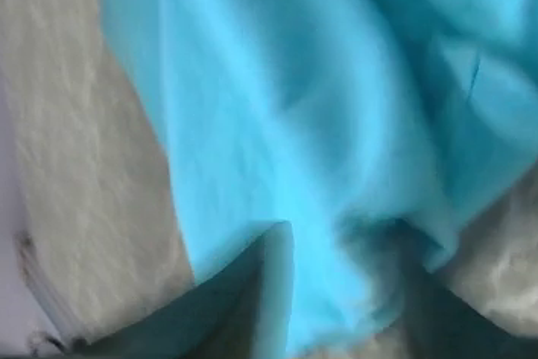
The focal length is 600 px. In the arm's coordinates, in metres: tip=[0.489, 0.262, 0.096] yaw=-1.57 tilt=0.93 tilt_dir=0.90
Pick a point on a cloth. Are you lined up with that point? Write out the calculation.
Cloth: pixel (356, 29)
Where the gripper would land if lowered vertically: (433, 191)
Error right in the image: about -0.035 m
Error up in the image: about 0.042 m
Image right, in the arm's axes = (cos(yaw), sin(yaw)) = (cos(-1.57), sin(-1.57)) = (0.001, -1.000)
Image up, in the arm's axes = (-sin(yaw), cos(yaw)) = (1.000, 0.001)
Move = error right * image right + error up * image up = -0.035 * (0.001, -1.000) + 0.042 * (1.000, 0.001) = (0.042, 0.035) m
New position = tip + move = (0.489, 0.262) + (0.042, 0.035) = (0.531, 0.297) m
Distance to move = sqrt(0.042^2 + 0.035^2) = 0.055 m
Lined up (within 0.02 m)? 0.055 >= 0.02, so no
